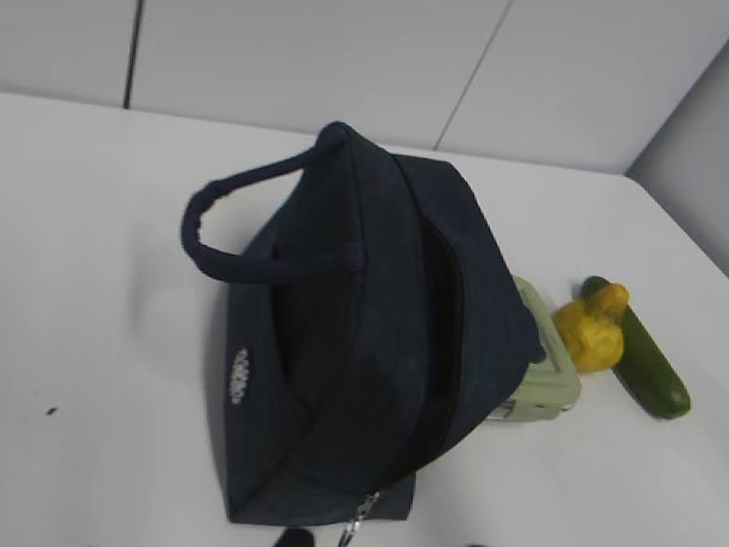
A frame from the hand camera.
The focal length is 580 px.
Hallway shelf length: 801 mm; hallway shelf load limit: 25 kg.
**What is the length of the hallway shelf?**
The hallway shelf is 801 mm long.

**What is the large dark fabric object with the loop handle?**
It is a bag.

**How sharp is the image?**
The image is somewhat soft and blurry, with little fine detail.

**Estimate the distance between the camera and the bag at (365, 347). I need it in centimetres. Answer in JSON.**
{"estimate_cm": 27.0}

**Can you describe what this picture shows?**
A dark fabric bag with a loop handle sits on a white surface, with a pale green object, a yellow item and a long dark green item to its right.

